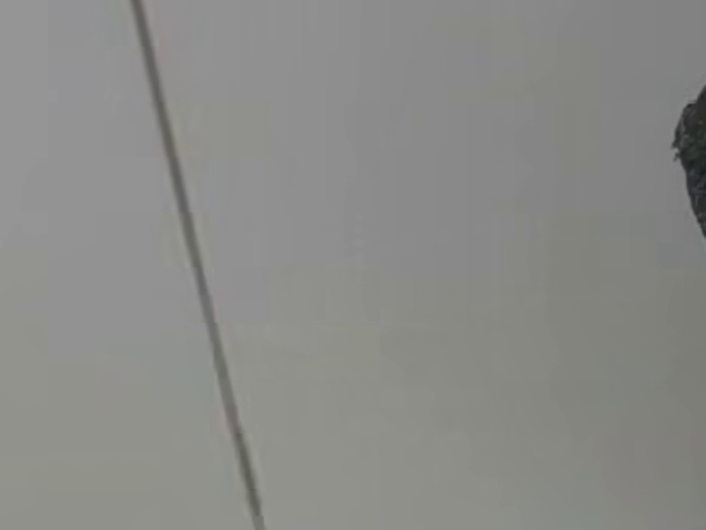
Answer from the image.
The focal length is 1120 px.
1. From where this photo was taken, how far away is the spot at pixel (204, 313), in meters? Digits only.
0.545
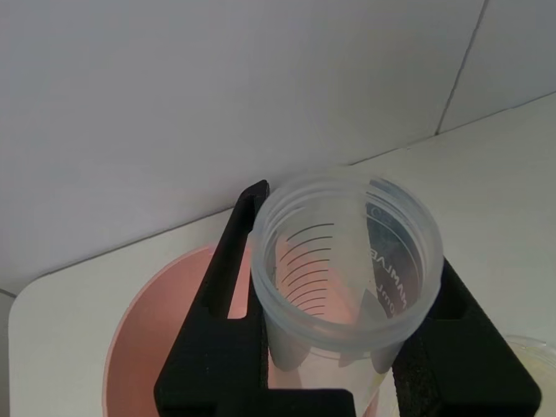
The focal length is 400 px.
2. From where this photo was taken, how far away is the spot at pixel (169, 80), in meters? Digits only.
0.216
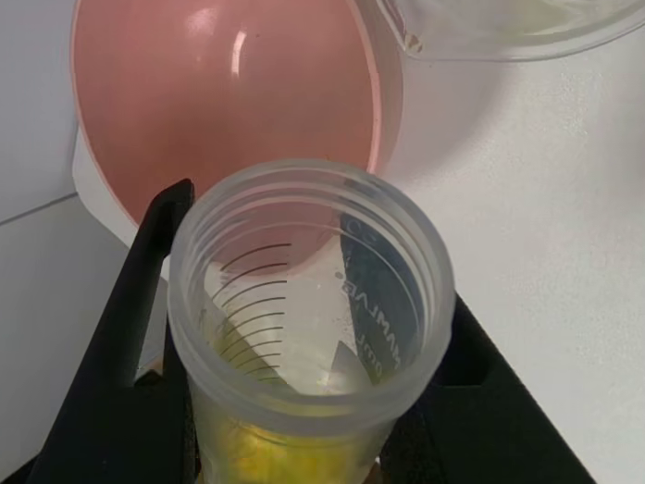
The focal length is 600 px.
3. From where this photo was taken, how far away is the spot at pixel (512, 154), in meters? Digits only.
0.255
